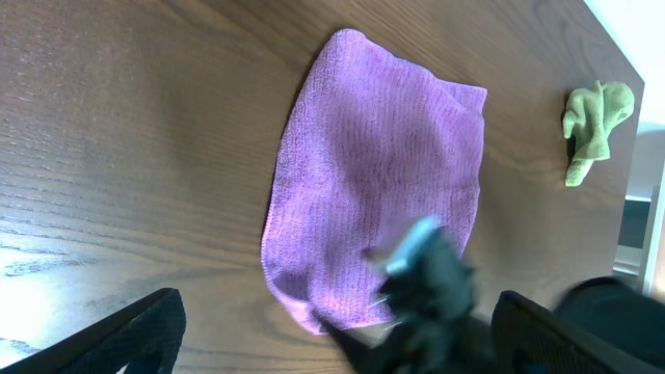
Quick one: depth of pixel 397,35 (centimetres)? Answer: 36.6 centimetres.
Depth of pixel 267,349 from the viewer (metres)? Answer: 0.311 metres.
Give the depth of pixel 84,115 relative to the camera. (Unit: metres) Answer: 0.221 metres.
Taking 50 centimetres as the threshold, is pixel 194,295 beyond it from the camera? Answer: No.
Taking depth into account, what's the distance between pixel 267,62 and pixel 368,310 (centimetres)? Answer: 27.0 centimetres.
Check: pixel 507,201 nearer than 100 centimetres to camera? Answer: Yes.
